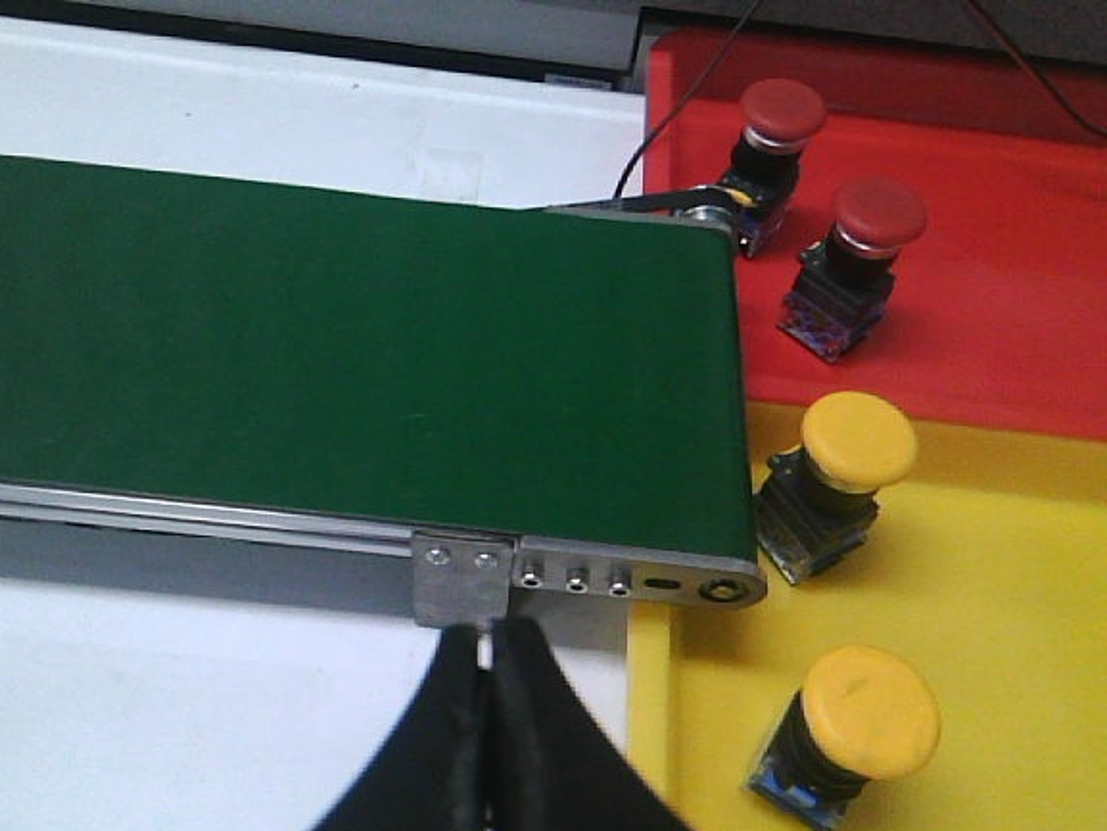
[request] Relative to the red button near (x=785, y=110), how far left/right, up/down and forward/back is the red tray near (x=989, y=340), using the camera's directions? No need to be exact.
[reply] right: 10 centimetres, down: 10 centimetres, forward: 3 centimetres
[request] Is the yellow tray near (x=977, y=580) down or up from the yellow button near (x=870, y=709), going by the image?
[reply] up
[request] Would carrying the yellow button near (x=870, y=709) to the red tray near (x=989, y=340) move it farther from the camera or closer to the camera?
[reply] farther
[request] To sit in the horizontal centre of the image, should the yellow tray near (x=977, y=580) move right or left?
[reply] left
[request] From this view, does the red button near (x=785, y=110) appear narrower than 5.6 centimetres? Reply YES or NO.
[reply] YES
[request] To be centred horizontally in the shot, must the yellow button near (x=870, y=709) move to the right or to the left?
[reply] left
